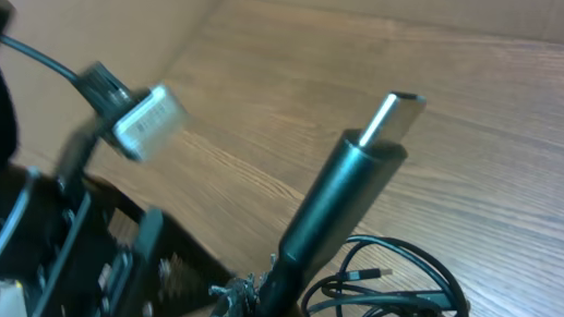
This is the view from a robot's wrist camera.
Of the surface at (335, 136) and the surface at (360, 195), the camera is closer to the surface at (360, 195).
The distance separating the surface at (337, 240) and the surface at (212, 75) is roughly 79.4 cm.
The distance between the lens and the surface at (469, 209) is 47.5 cm.
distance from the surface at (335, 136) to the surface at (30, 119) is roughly 63.4 cm
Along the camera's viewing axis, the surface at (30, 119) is 72.0 cm out.
